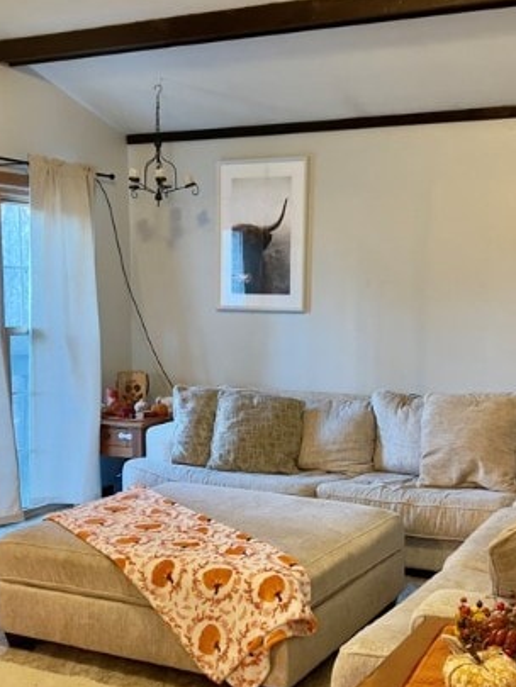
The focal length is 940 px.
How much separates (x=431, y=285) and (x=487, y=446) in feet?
3.85

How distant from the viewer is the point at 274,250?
5.80m

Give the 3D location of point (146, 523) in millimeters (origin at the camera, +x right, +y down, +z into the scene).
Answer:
(-425, 688, 3548)

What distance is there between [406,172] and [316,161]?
0.57 metres

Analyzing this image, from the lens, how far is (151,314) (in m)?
6.27

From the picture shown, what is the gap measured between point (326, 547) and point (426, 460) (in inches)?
57.9

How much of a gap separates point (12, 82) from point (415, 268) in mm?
2468

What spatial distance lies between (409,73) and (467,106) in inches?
16.0

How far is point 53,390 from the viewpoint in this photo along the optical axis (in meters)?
5.56

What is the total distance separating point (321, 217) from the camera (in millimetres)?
5686

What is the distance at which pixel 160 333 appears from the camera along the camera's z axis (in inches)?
246

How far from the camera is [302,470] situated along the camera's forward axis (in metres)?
5.09

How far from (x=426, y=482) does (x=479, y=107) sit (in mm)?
2047

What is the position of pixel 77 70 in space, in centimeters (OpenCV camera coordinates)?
(-102, -154, 549)

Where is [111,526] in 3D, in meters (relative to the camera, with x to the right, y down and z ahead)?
(-0.55, 0.69, 3.51)

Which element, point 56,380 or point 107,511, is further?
point 56,380

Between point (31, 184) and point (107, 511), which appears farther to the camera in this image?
point (31, 184)

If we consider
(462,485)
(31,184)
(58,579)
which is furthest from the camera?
(31,184)

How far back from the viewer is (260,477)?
15.9 feet

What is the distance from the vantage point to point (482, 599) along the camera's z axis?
227cm

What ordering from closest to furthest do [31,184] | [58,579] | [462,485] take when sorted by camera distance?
1. [58,579]
2. [462,485]
3. [31,184]

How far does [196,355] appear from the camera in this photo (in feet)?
20.1

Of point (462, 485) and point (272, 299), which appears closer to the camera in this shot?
point (462, 485)
